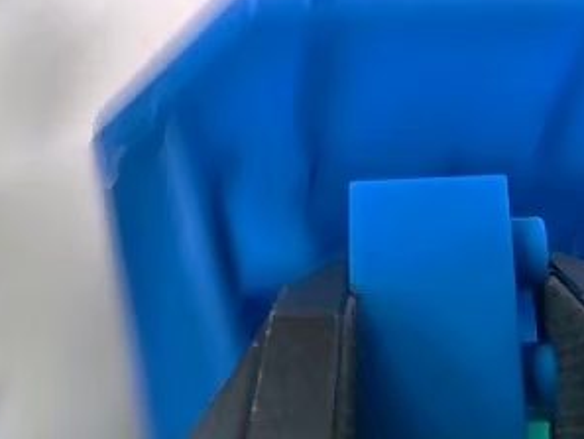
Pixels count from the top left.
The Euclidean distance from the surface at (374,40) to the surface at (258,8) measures 1.3 in.
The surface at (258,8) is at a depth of 7.2 in.
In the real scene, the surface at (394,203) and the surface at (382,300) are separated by 0.4 in, point to point.
